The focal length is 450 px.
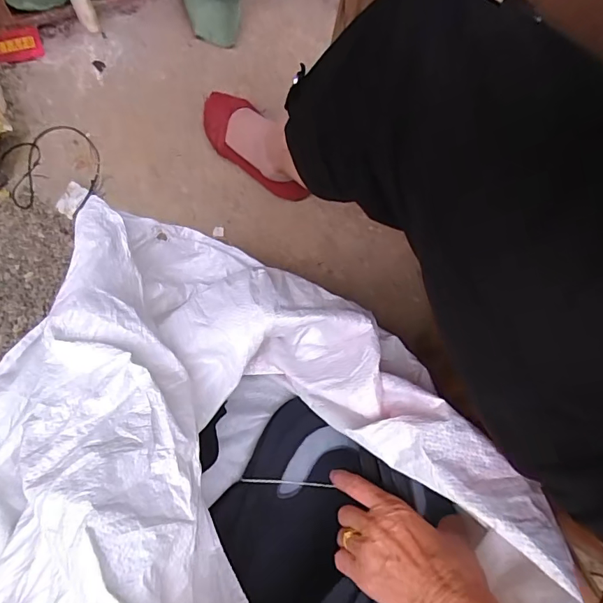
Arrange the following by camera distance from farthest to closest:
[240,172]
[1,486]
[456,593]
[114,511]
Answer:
[240,172], [1,486], [456,593], [114,511]

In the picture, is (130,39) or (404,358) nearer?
(404,358)

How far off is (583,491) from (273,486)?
0.319m

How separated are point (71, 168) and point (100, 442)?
551 millimetres

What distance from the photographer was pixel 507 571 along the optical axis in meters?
0.350

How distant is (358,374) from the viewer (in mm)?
415

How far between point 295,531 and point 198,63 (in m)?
0.730

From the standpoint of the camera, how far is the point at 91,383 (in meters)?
0.374

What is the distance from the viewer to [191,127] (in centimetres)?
73.3

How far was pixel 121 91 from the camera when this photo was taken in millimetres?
737

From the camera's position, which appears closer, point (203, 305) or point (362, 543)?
point (362, 543)

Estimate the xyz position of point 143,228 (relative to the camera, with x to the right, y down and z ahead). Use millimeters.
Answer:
(-174, -80, 478)

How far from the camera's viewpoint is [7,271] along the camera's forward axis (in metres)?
0.630

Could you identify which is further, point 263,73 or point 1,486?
point 263,73

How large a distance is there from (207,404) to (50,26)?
73.3cm

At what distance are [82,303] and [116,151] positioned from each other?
42.5 cm

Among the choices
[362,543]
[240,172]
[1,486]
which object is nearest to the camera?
[362,543]

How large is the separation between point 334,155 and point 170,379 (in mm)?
246

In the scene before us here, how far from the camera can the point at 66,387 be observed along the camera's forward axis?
14.39 inches

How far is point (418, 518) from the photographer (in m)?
0.377

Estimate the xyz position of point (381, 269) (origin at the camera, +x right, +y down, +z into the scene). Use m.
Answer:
(0.113, -0.046, 0.678)

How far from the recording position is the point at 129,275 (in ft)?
1.428

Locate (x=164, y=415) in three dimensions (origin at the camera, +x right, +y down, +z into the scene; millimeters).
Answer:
(-114, 95, 358)
